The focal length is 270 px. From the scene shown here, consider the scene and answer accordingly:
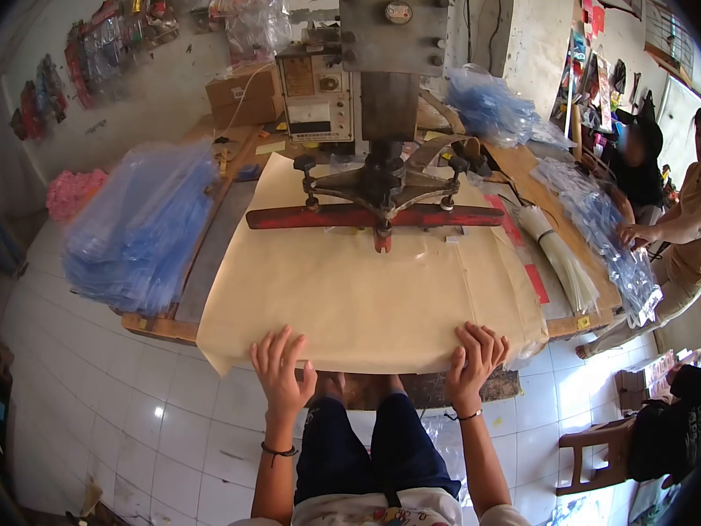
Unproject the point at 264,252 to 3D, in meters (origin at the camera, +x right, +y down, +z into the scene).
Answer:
(-0.162, -0.019, 0.489)

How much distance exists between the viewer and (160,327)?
0.386 meters

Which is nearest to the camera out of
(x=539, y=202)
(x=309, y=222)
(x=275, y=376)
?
(x=275, y=376)

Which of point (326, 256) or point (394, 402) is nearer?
point (326, 256)

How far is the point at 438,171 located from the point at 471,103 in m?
0.358

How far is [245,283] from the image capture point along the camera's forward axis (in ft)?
1.453

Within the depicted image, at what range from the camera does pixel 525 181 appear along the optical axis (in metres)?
0.638

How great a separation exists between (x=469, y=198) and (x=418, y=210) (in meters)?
0.200

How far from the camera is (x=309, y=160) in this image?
0.382 meters

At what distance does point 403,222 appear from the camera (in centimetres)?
47.2

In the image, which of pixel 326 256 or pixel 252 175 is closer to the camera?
pixel 326 256

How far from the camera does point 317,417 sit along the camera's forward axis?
582 millimetres

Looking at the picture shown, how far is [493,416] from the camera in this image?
97.5 cm

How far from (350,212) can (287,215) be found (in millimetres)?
110

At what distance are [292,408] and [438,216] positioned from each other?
0.409 meters

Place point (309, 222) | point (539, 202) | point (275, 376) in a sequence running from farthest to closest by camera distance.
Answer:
1. point (539, 202)
2. point (309, 222)
3. point (275, 376)

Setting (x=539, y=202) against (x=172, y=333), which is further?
(x=539, y=202)

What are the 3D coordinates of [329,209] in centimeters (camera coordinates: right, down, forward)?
(-3.6, -9.2, 45.6)

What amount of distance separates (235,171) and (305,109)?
275 millimetres

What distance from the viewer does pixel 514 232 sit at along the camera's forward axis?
19.94 inches

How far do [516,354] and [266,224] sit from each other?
510 mm

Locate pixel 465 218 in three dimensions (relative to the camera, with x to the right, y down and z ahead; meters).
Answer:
(0.214, -0.081, 0.466)

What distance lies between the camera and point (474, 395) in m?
0.364
